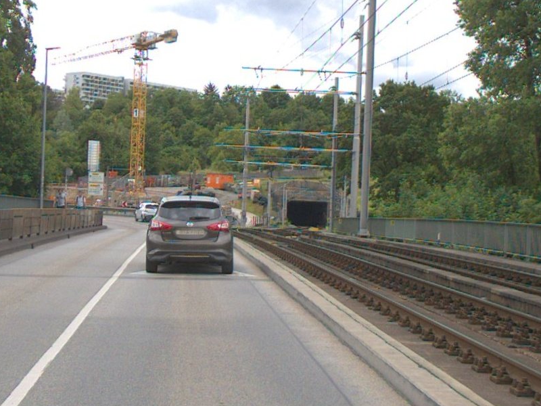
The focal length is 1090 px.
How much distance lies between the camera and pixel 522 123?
78.9 metres

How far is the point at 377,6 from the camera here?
182ft

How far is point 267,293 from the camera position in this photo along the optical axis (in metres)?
17.3

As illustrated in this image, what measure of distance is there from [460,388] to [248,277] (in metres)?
12.7

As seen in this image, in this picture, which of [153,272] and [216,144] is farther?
[216,144]

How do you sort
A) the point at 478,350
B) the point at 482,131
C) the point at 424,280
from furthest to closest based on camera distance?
the point at 482,131, the point at 424,280, the point at 478,350

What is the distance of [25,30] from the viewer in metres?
70.7

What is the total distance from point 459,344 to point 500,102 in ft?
229

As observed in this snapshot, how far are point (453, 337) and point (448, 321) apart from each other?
2539mm

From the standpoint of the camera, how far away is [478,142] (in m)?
79.4

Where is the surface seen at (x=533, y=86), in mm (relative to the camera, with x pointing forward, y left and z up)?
(79586, -18862, 7936)

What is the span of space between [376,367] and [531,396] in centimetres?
153

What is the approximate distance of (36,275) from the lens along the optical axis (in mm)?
20017

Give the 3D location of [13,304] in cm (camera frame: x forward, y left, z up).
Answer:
(1459, 347, -131)

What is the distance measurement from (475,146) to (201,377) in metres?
72.2

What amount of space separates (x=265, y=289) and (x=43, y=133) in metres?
38.2

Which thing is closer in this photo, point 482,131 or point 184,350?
point 184,350

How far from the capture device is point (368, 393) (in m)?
8.72

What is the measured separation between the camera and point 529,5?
77.6 m

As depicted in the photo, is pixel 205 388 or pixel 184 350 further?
pixel 184 350

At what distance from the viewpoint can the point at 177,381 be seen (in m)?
9.04

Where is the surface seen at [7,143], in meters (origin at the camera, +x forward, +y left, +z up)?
(54.16, 13.19, 2.84)

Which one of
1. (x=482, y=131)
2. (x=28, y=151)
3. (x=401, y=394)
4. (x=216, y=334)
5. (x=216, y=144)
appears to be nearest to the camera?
(x=401, y=394)
